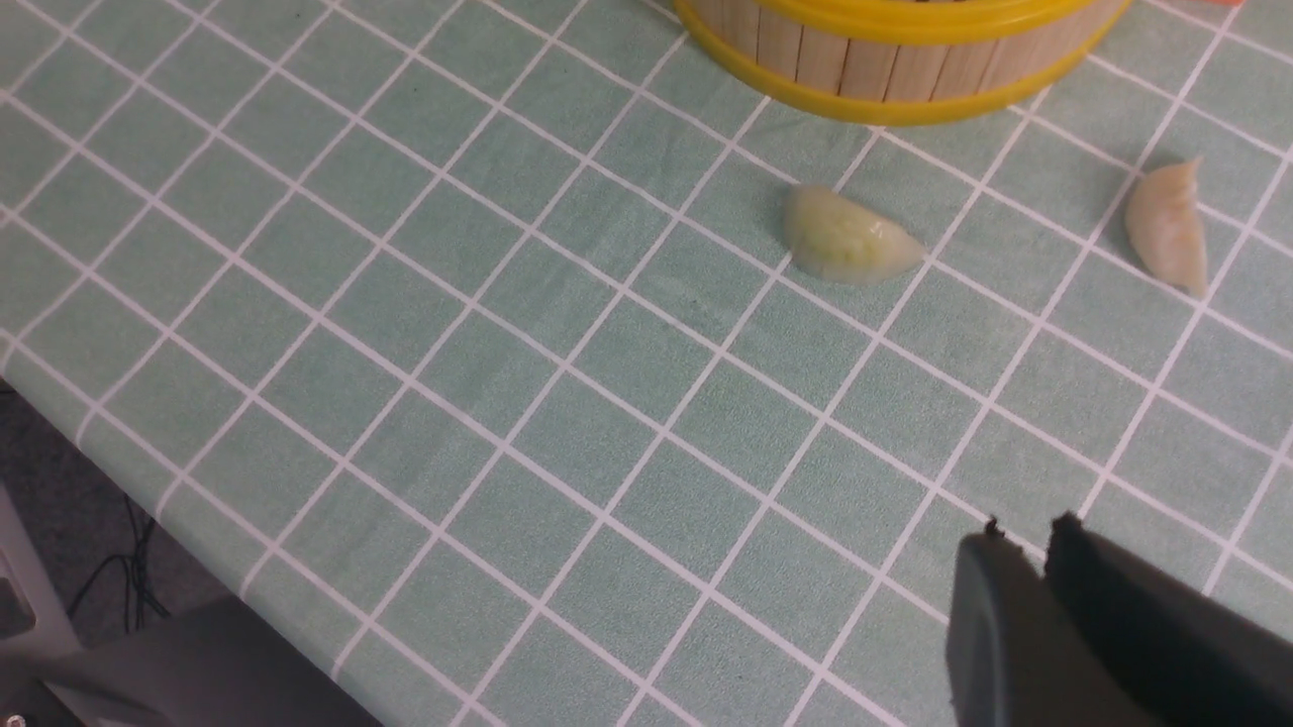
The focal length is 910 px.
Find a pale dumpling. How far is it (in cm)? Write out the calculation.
Position in the image: (1165, 228)
Opposite edges: (1161, 168), (1168, 282)
Apparent size = sqrt((1168 - 1161)^2 + (282 - 168)^2) = 114 px
Real size: about 4.4 cm
Distance = focal length * real size / apparent size = 910 * 4.4 / 114 = 35.1 cm
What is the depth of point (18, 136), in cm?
41.1
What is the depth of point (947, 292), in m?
0.364
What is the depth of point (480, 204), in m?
0.388
